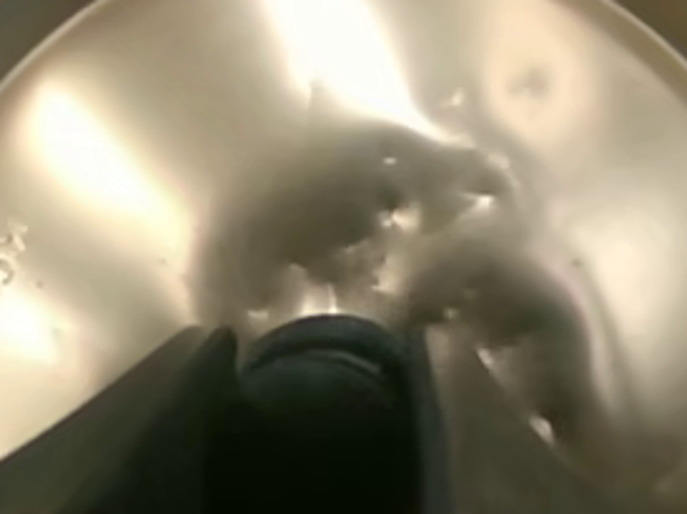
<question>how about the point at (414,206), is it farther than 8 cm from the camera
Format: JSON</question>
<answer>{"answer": true}</answer>
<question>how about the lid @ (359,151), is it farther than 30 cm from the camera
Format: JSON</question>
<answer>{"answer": false}</answer>
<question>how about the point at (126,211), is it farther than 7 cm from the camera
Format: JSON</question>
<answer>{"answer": true}</answer>
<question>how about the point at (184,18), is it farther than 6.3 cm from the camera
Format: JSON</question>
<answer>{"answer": true}</answer>
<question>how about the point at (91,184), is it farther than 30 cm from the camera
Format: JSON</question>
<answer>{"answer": false}</answer>
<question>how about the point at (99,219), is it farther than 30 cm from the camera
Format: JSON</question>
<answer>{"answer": false}</answer>
